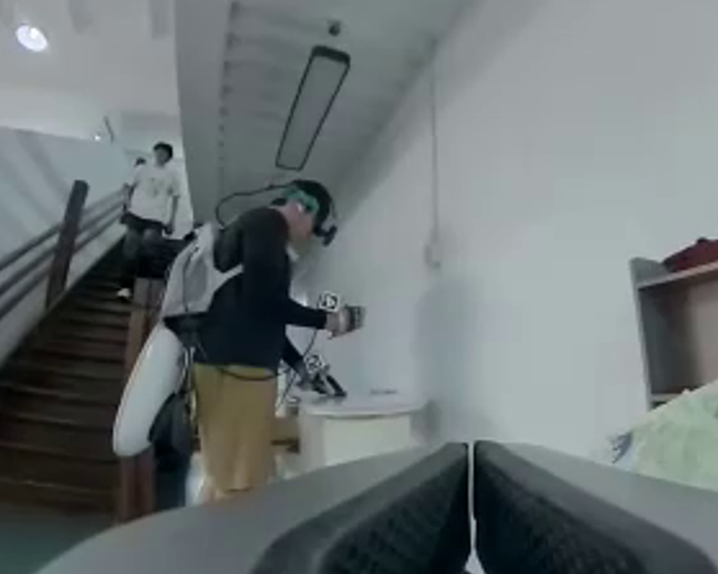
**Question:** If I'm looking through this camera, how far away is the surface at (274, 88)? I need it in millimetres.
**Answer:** Approximately 2469 mm.

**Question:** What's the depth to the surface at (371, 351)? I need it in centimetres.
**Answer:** 241.2 cm.

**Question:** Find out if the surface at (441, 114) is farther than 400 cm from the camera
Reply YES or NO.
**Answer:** NO

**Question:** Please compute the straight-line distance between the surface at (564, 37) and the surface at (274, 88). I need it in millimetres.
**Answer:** Estimated: 1984 mm.

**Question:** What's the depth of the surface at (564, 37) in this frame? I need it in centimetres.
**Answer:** Estimated at 99.3 cm.

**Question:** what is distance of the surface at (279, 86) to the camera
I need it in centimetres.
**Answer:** It's roughly 243.8 cm from the lens.

